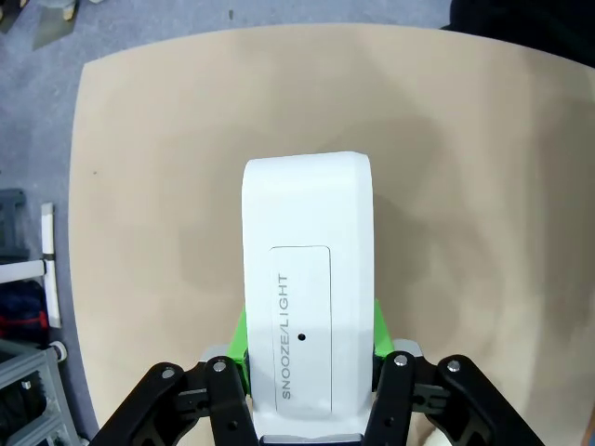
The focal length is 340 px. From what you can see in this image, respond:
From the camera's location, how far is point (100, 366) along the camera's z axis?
19.7cm

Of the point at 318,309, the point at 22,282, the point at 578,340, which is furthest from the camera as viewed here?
the point at 22,282

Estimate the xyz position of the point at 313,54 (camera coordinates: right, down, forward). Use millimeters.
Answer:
(10, -108, 191)

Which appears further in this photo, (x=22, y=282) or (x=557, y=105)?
(x=22, y=282)

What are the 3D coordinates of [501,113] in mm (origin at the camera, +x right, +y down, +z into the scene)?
(135, -75, 185)

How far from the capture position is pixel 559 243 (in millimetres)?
183

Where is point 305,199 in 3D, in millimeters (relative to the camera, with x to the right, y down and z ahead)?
(3, -10, 116)

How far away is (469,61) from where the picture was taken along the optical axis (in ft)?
0.61

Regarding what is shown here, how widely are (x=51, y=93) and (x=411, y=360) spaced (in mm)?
1603

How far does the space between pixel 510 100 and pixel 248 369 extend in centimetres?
22.4

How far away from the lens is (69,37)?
108.8 cm

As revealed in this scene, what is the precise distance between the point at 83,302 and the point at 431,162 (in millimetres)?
246

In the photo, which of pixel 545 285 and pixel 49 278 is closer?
pixel 545 285

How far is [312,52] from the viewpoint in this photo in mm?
191

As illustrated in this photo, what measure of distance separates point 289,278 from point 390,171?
0.344 ft

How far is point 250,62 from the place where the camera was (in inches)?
7.57

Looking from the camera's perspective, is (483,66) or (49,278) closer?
(483,66)

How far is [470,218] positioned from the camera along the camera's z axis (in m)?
0.19

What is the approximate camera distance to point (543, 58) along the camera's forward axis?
0.604 ft

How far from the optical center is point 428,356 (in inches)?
7.37

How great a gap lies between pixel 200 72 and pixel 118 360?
200 mm

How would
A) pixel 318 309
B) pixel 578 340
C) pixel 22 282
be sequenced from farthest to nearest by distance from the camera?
pixel 22 282
pixel 578 340
pixel 318 309

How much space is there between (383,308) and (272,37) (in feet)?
0.60
